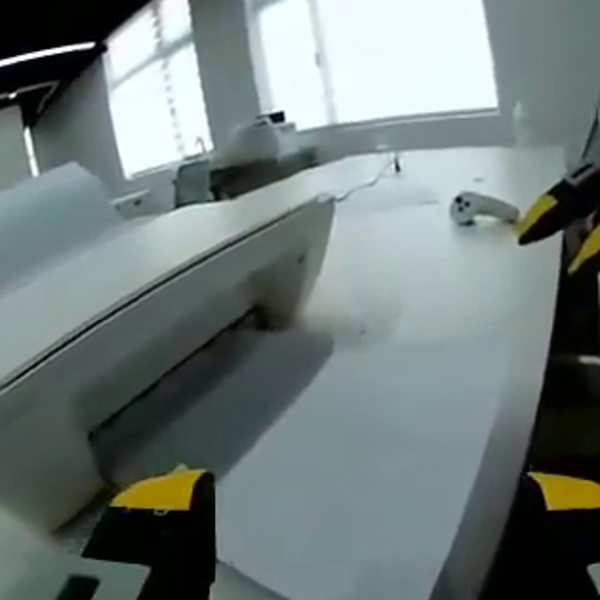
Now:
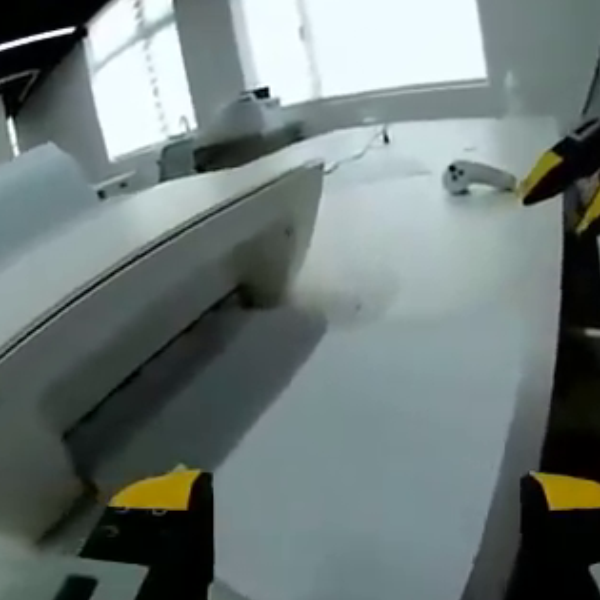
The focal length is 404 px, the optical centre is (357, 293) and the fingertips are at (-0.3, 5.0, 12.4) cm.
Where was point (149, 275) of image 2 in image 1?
[178, 295]
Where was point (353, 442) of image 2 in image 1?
[355, 450]
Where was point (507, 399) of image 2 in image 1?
[486, 428]
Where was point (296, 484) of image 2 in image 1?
[301, 486]
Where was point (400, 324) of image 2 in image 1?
[407, 348]
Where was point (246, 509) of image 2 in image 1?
[255, 506]
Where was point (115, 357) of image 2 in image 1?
[137, 369]
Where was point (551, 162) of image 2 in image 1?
[546, 205]
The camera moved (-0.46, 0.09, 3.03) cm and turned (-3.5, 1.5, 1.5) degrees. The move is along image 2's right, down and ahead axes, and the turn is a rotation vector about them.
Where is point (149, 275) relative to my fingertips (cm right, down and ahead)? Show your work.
Same point in image 1: (178, 295)
Lens distortion: too large to triangulate
Estimated depth ≈ 21.9 cm
Right of the camera ≈ -12.5 cm
Down from the camera ≈ -1.1 cm
Offset = (right, down, depth) - fingertips = (-12.5, -1.1, 21.9) - (-0.3, 5.0, 12.4) = (-12.2, -6.1, 9.5) cm
Between the fingers? no
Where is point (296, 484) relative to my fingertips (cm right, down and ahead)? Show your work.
Same point in image 1: (301, 486)
Lens distortion: significant, but it mostly cancels in the depth
With the camera's turn undone = (301, 486) rotated by (3.5, -1.5, -1.5) degrees = (296, 459)
Shift in y = 459 - 484 = -25 px
Pixels from centre = 459 - 293 = 166 px
Depth = (focal length × move down - pixels from centre × move ahead) / shift = (404 × 0.09 - 166 × 3.03) / (-25) = (36.36 - 502.98) / (-25) = -466.62 / (-25) = 18.7 cm
Right of the camera ≈ -3.1 cm
Down from the camera ≈ 9.7 cm
Offset = (right, down, depth) - fingertips = (-3.1, 9.7, 18.7) - (-0.3, 5.0, 12.4) = (-2.8, 4.7, 6.3) cm
Between the fingers? no
